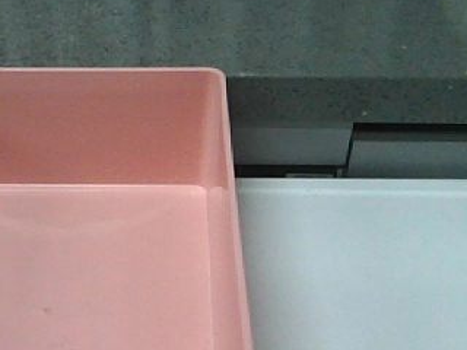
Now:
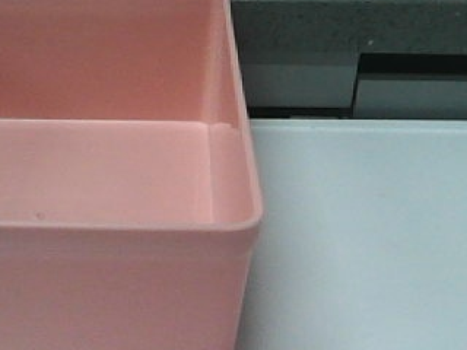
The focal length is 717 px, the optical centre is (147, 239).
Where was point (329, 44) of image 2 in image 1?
[324, 113]
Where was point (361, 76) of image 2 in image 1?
[355, 137]
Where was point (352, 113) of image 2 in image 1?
[347, 170]
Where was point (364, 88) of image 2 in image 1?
[358, 148]
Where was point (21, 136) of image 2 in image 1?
[24, 206]
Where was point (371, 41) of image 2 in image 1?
[365, 112]
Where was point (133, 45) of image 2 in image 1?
[132, 119]
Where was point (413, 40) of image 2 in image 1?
[407, 110]
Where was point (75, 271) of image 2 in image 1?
out of view
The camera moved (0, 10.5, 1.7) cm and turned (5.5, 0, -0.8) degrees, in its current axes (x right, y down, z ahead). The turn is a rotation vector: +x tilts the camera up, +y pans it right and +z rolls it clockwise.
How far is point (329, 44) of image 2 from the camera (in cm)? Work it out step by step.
Match in image 1: (324, 113)
Lens distortion: small
Corrected for the turn = (324, 113) rotated by (-5.5, 0, 0.8) degrees = (323, 185)
Disparity in y = 185 − 44 = 141 px
Pixels from centre = 185 − 239 = -54 px
Depth = (focal length × move down − pixels from centre × move ahead) / disparity = (717 × 10.5 − (-54) × 1.7) / 141 = (7528.5 − (-91.8)) / 141 = 7620.3 / 141 = 54.0 cm
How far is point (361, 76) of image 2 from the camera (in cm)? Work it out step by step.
Match in image 1: (355, 137)
Lens distortion: small
Corrected for the turn = (355, 137) rotated by (-5.5, 0, 0.8) degrees = (354, 209)
Disparity in y = 209 − 76 = 133 px
Pixels from centre = 209 − 239 = -30 px
Depth = (focal length × move down − pixels from centre × move ahead) / disparity = (717 × 10.5 − (-30) × 1.7) / 133 = (7528.5 − (-51)) / 133 = 7579.5 / 133 = 57.0 cm
